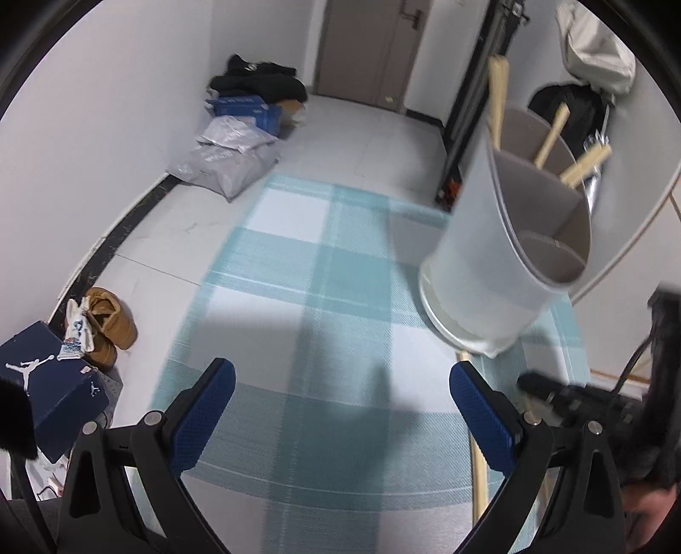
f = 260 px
Question: Which is nearer to the camera, would you say: the surface at (299, 259) or the surface at (384, 426)?
1: the surface at (299, 259)
2: the surface at (384, 426)
Answer: 2

Question: Which is nearer to the camera, would you say: the surface at (514, 153) or the surface at (171, 205)?
1: the surface at (171, 205)
2: the surface at (514, 153)
Answer: 2

Question: Which is nearer to the camera, would you say: the surface at (256, 115) or the surface at (350, 460)?
1: the surface at (350, 460)
2: the surface at (256, 115)
Answer: 1

Question: Along the viewing direction, how far away is the surface at (408, 253)?
1: 43 centimetres
2: 17 centimetres
3: 26 centimetres
Answer: 3

Question: how far away is the surface at (350, 460) from the surface at (256, 115)
1: 41 centimetres
2: 23 centimetres
3: 73 centimetres
4: 130 centimetres
Answer: 4

Question: Any idea how far the surface at (384, 426) is from the surface at (514, 153)?
1: 23 centimetres
2: 13 centimetres
Answer: 1

